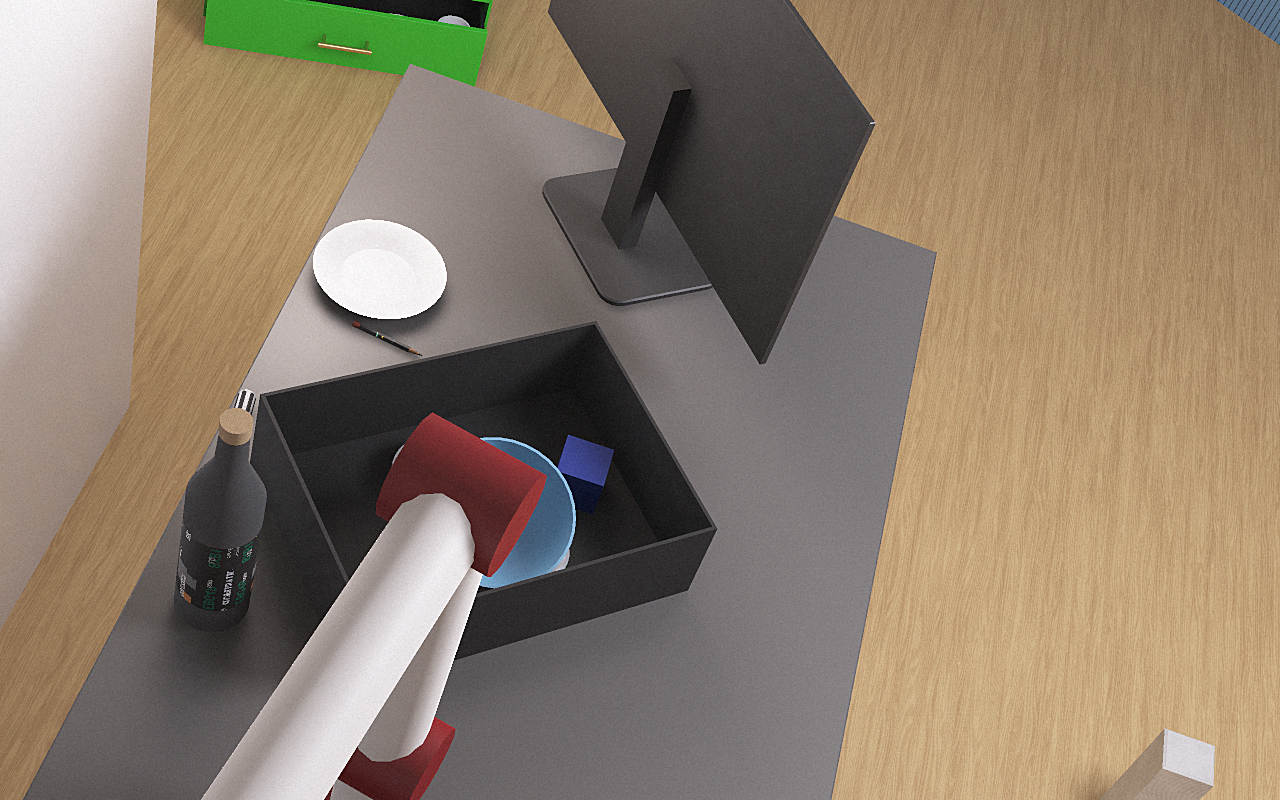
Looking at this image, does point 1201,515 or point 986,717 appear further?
point 1201,515

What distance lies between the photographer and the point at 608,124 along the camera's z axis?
399.2cm

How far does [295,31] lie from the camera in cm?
381.8

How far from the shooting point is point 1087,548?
3574mm

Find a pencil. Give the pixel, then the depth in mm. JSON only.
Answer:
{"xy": [384, 337], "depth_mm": 2219}

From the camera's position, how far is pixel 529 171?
246.4 centimetres

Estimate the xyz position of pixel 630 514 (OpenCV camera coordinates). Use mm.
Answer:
(-11, 129, 2149)

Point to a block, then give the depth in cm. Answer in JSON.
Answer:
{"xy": [585, 471], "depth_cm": 210.2}

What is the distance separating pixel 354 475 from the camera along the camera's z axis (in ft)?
6.853

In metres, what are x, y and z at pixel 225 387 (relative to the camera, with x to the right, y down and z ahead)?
(-0.723, -0.022, 3.315)

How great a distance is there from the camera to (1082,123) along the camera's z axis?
4.398 meters

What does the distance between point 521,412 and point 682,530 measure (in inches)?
10.11

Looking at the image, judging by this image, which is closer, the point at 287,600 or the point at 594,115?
the point at 287,600

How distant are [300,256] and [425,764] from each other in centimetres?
203.6

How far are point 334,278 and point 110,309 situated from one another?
2.571 ft

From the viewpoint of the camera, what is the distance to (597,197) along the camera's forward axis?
8.038ft

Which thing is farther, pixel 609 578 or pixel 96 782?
pixel 609 578

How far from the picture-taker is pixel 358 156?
3.751 m

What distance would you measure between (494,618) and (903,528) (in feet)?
5.498
